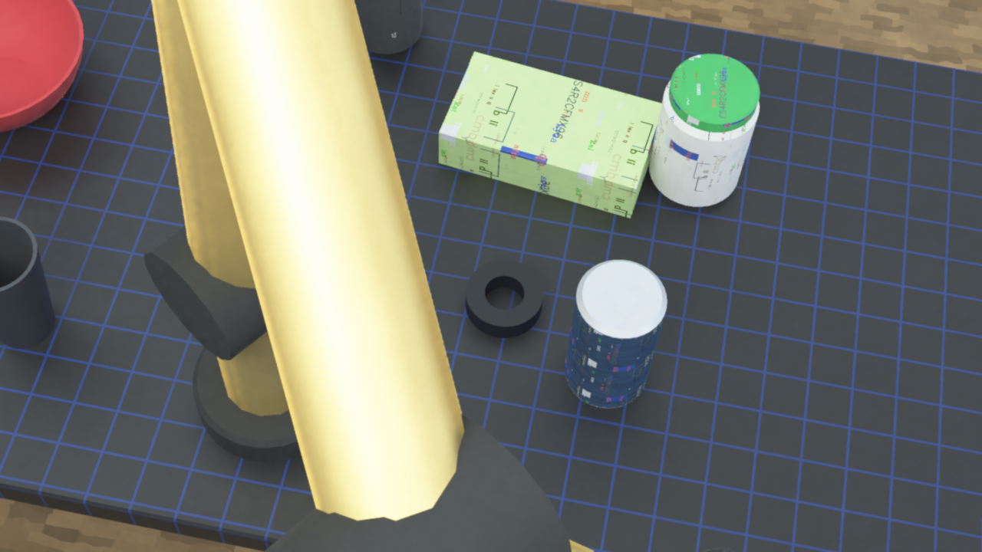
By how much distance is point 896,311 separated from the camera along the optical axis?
3.888 feet

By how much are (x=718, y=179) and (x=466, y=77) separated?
23.3 centimetres

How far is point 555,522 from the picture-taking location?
1.920 ft

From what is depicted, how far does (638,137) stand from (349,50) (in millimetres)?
675

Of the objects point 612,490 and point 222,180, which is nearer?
point 222,180

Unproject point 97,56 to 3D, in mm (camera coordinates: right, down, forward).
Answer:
(-354, -198, 1297)

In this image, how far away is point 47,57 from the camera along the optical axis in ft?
4.212

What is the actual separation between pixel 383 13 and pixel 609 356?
39.4cm

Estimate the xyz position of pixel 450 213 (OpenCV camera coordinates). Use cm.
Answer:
(-3.4, -5.3, 122.1)

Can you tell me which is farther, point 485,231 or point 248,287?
point 485,231

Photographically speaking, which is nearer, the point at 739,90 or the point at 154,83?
the point at 739,90

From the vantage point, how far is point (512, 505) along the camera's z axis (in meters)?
0.576

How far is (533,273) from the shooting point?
117.1 cm

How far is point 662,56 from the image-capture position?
1.318m

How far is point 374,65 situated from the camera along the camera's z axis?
1302 mm

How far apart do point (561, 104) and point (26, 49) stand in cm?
48.3

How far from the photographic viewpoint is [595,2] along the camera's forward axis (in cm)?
219.9
